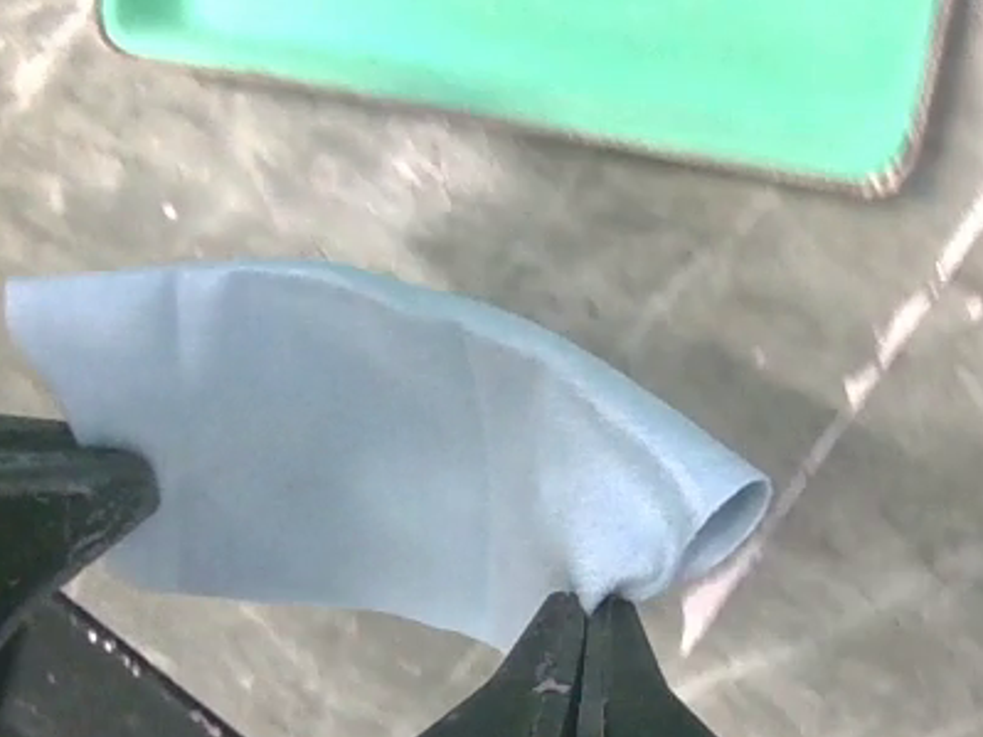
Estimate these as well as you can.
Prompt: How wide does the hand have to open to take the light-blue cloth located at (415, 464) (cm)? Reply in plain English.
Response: The real width of the light-blue cloth located at (415, 464) is roughly 5.4cm.

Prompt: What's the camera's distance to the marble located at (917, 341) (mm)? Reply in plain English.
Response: Looking through the camera, the marble located at (917, 341) is about 188mm away.

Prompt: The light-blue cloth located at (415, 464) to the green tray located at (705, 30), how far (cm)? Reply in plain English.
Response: In the real scene, the light-blue cloth located at (415, 464) and the green tray located at (705, 30) are separated by 8.8cm, point to point.

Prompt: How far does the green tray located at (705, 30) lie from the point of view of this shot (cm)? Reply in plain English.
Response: The estimated depth of the green tray located at (705, 30) from the camera is 18.1cm.

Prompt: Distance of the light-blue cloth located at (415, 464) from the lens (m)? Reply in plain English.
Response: The estimated depth of the light-blue cloth located at (415, 464) from the camera is 0.166m.

